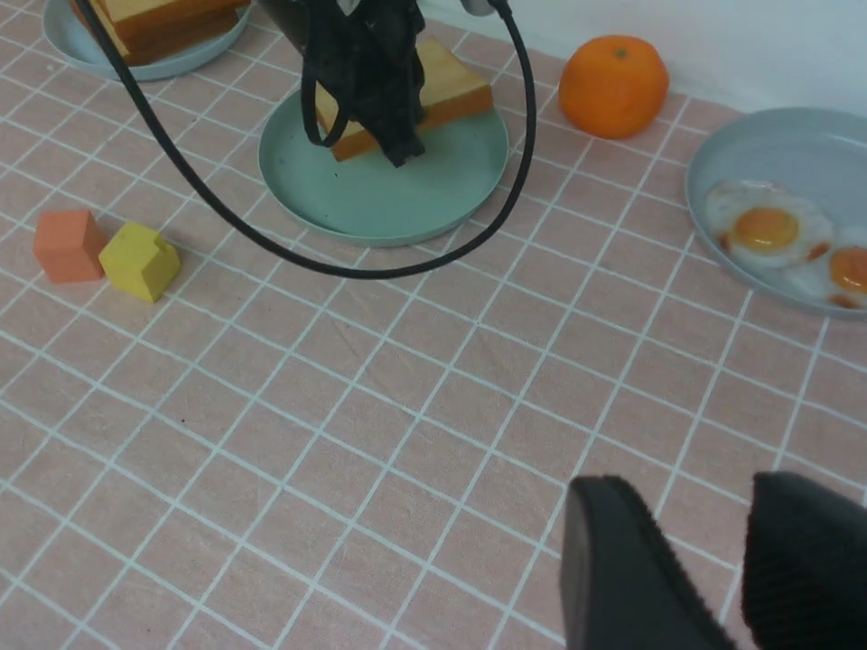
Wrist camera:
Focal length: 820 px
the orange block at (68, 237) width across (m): 0.05
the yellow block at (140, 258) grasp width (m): 0.05
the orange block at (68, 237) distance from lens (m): 0.56
